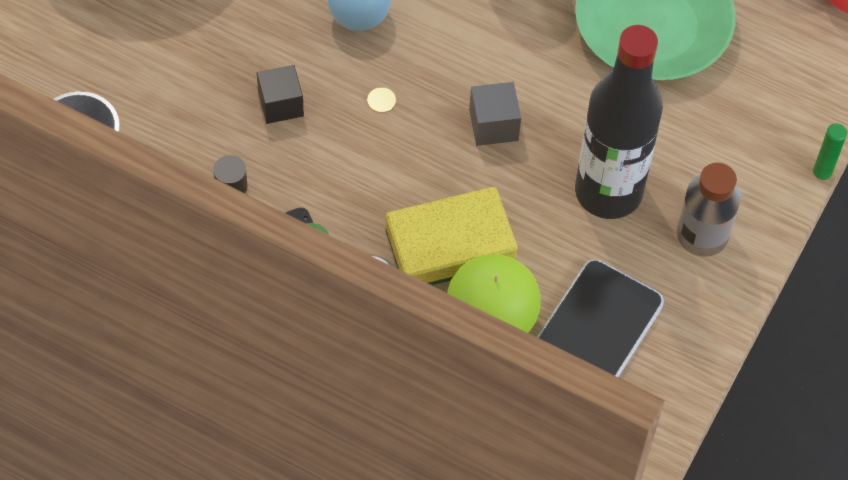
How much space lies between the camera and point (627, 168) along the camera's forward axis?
1820 millimetres

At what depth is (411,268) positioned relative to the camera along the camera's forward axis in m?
1.833

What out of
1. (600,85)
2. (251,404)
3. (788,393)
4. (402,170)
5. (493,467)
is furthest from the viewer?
(788,393)

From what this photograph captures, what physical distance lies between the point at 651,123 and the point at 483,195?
0.567 feet

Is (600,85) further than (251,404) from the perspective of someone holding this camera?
Yes

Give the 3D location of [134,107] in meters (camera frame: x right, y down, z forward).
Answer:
(-0.256, -0.117, 1.937)

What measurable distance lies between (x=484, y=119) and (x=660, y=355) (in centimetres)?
25.6

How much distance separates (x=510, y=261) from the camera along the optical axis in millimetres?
1799

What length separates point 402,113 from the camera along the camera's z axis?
6.368 ft

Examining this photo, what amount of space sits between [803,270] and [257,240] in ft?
5.583

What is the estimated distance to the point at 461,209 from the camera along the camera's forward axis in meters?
1.862

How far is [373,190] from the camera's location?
6.242ft

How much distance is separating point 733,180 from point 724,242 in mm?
81

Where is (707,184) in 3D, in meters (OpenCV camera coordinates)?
(0.233, -0.046, 1.805)

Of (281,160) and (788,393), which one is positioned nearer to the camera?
(281,160)

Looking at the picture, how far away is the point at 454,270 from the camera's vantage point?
6.057ft

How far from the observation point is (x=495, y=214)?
6.104 ft

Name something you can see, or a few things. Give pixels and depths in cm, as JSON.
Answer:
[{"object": "coin", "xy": [381, 100], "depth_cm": 194.5}]
